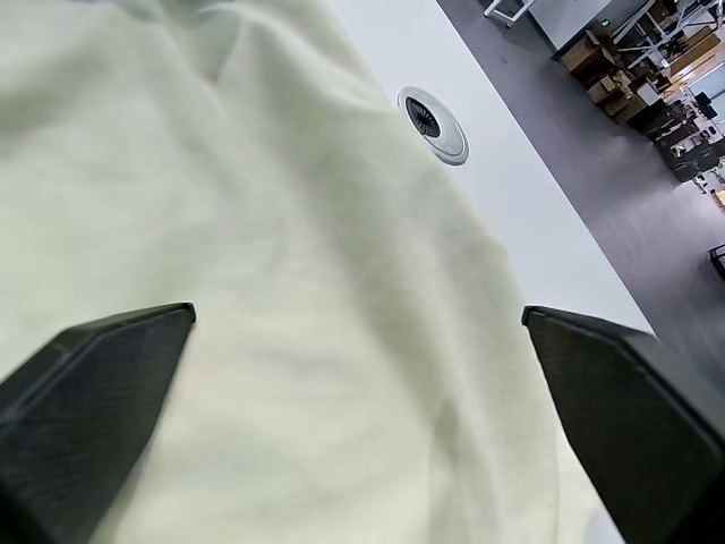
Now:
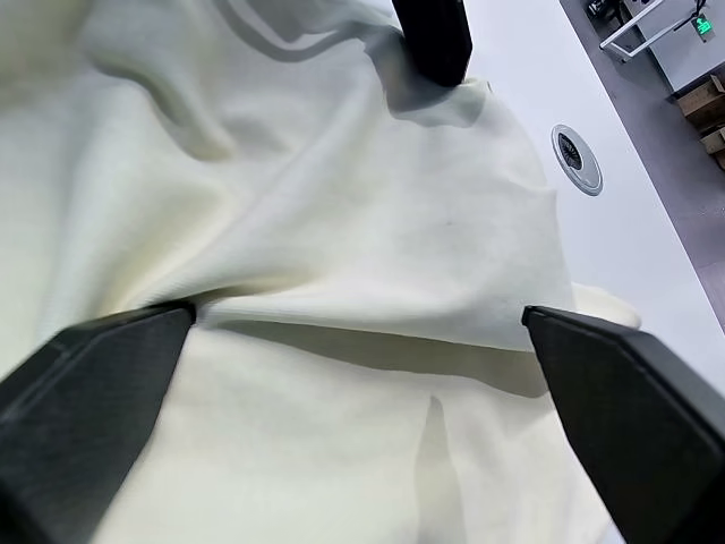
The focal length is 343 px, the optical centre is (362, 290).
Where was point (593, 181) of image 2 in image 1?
[455, 149]
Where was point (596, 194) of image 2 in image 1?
[460, 163]
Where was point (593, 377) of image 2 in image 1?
on the gripper
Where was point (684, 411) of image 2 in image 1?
on the gripper
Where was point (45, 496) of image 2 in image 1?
on the gripper
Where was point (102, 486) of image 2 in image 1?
on the gripper
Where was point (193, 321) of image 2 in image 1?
on the gripper
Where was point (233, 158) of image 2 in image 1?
out of view
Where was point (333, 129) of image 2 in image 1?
out of view
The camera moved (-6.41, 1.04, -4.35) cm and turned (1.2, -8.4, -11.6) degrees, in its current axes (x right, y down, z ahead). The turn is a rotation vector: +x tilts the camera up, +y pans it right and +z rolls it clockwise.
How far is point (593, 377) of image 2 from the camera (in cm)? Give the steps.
Same point in image 1: it moves with the camera, so can't triangulate
Estimated depth ~ 7.1 cm
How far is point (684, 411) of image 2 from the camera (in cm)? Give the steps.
Same point in image 1: it moves with the camera, so can't triangulate
Estimated depth ~ 5.1 cm
